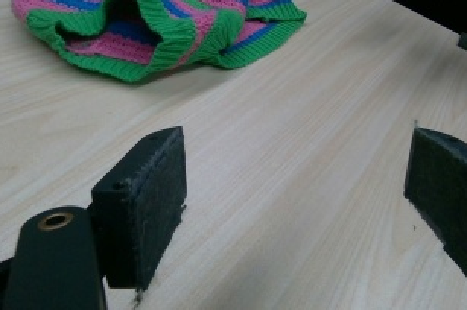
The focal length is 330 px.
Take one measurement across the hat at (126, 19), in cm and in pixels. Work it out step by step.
True span ≈ 22.8 cm
Edges: (25, 23), (305, 12)
Apparent span = √((305 − 25)² + (23 − 12)²) = 280 px
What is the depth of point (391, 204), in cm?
19.6
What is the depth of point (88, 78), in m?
0.205
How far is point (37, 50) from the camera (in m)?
0.210
